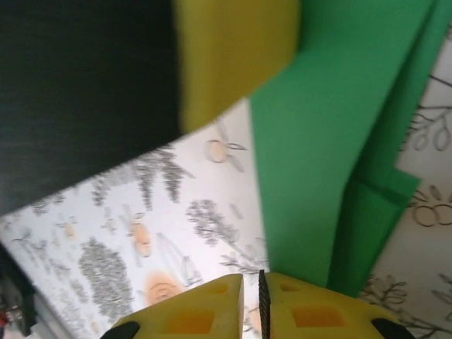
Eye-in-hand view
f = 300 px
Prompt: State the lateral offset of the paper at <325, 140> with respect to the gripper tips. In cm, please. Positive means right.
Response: 1.8

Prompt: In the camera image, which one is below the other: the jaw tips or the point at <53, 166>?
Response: the jaw tips

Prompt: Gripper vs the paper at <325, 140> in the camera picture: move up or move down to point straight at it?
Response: up

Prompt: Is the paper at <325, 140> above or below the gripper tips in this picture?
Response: above

